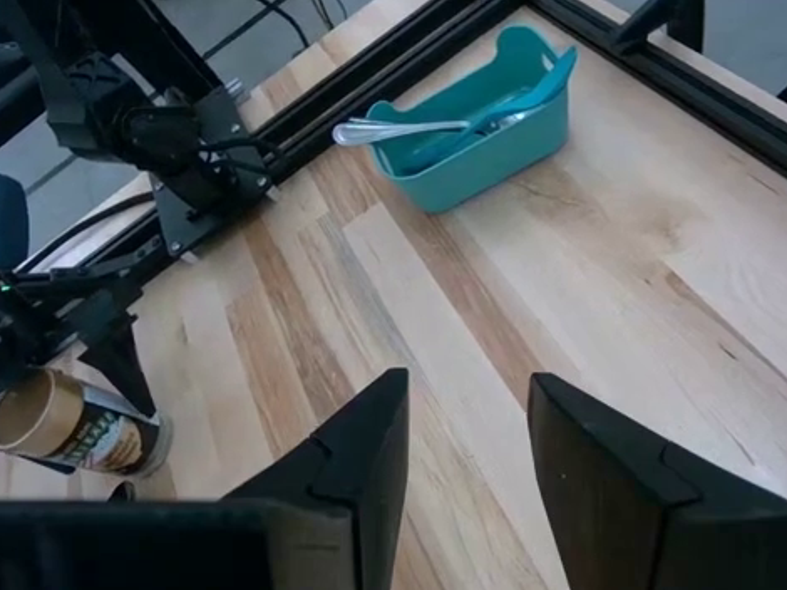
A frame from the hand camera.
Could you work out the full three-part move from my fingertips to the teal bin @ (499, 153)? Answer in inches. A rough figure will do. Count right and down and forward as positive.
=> 2, -1, 13
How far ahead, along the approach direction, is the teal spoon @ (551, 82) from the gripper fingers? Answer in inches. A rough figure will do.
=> 12
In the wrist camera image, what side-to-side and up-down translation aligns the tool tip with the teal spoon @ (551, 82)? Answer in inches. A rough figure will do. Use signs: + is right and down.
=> 3, -3
